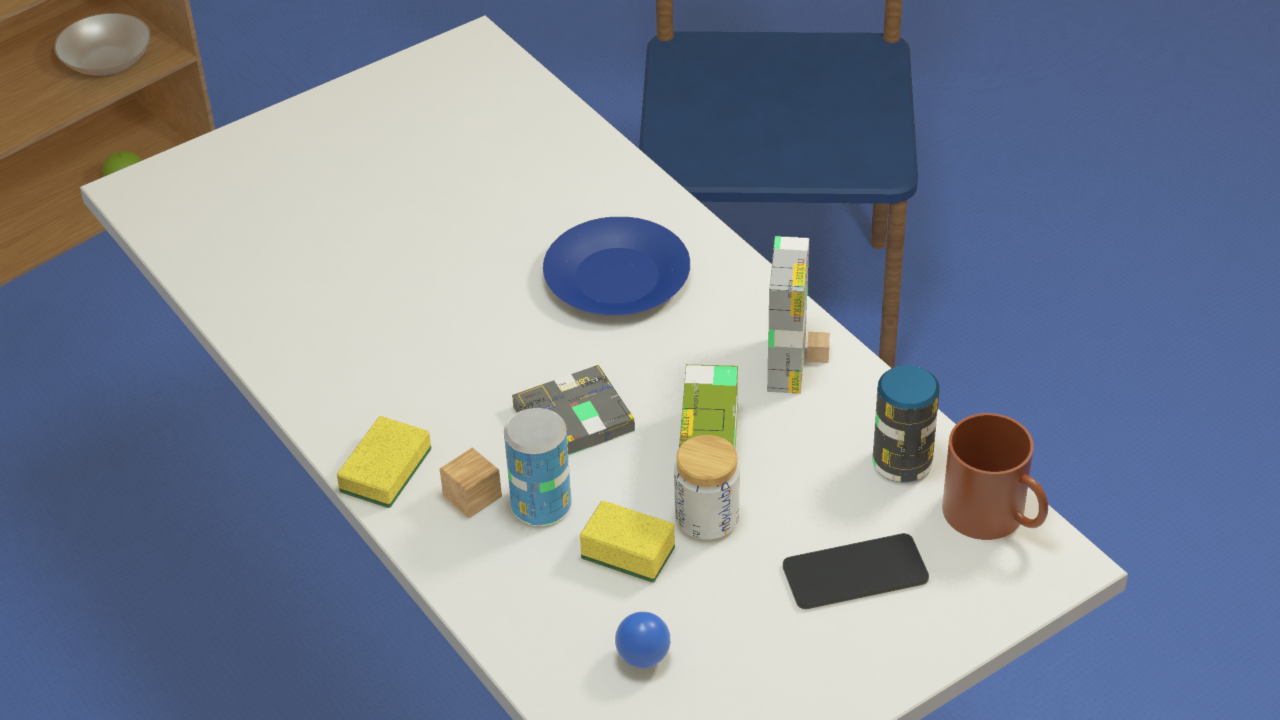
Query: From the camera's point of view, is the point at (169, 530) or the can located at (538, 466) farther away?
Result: point at (169, 530)
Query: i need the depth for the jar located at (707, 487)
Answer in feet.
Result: 7.6
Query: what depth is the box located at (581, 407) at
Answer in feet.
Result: 8.2
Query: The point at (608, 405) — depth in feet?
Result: 8.2
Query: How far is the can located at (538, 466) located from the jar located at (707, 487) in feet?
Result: 0.6
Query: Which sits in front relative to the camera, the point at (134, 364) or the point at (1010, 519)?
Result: point at (1010, 519)
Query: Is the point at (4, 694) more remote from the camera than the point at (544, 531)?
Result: Yep
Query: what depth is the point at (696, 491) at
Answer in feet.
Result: 7.6
